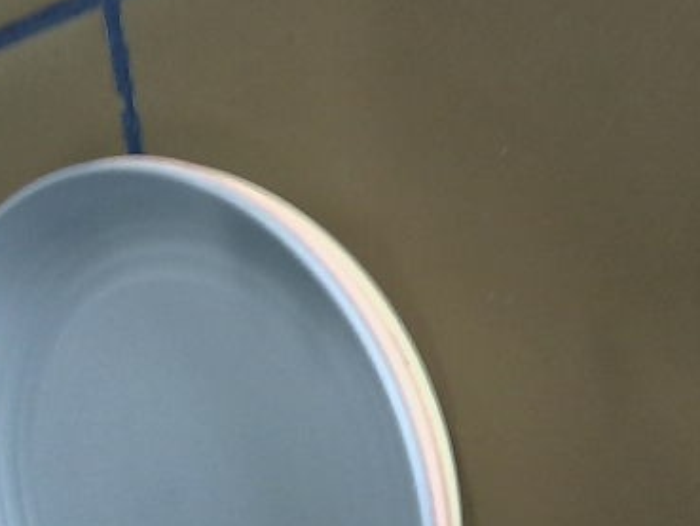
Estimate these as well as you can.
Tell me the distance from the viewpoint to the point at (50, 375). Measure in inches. 14.4 inches.
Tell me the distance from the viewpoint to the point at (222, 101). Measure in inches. 13.3 inches.
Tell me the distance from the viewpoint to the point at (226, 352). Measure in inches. 12.7 inches.
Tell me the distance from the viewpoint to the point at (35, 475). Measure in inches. 14.8 inches.
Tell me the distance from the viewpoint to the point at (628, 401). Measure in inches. 10.6 inches.
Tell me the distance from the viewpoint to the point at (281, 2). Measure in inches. 12.7 inches.
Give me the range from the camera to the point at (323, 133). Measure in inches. 12.5 inches.
